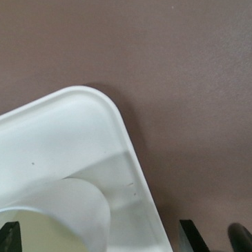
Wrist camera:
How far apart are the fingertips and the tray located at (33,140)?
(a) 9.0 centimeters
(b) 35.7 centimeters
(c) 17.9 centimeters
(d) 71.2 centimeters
(a) 9.0 centimeters

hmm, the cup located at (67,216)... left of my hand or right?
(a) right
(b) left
(b) left

